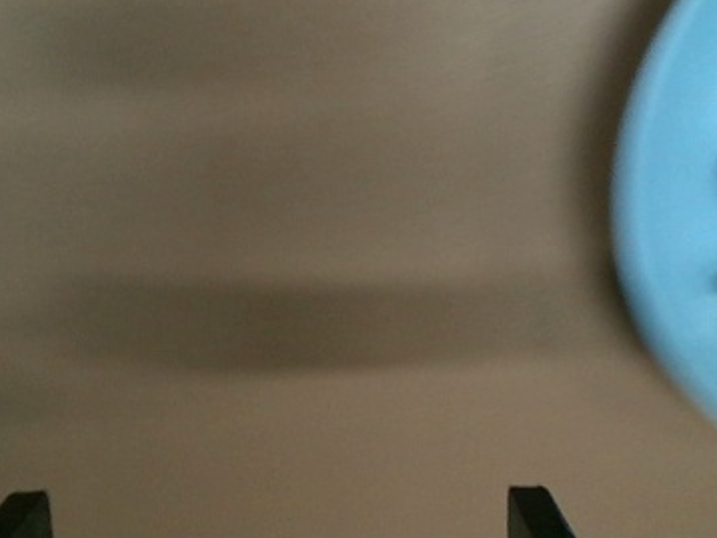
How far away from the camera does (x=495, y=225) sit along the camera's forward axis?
0.243m

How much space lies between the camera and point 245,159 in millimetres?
238

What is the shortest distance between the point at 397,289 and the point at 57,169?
11.5 centimetres

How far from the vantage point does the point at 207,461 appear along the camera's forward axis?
278mm

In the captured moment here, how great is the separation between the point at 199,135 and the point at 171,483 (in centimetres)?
12.9

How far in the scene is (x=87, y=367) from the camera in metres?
0.267

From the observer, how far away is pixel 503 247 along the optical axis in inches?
9.64

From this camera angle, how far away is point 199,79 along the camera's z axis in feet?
0.753

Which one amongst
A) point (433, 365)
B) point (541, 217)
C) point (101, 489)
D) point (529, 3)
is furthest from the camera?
point (101, 489)

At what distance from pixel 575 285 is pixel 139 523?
0.179 m

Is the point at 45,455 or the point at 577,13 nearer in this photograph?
the point at 577,13

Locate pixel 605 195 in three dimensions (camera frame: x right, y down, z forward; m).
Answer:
(0.075, -0.023, 0.237)

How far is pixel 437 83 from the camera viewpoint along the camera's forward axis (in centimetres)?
22.7

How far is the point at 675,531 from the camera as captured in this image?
0.281 meters

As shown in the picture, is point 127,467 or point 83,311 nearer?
point 83,311

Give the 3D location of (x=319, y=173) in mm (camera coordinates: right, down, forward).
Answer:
(-12, -30, 239)

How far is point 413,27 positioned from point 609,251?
0.092 m

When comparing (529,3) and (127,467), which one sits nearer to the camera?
(529,3)

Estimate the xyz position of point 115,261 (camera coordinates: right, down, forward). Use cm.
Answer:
(-8.0, -0.3, 25.2)

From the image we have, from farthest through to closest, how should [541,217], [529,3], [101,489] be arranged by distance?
[101,489]
[541,217]
[529,3]

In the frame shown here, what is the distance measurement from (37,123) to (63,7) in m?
0.037

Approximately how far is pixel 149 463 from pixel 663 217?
19.2 cm

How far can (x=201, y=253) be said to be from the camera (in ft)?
0.820
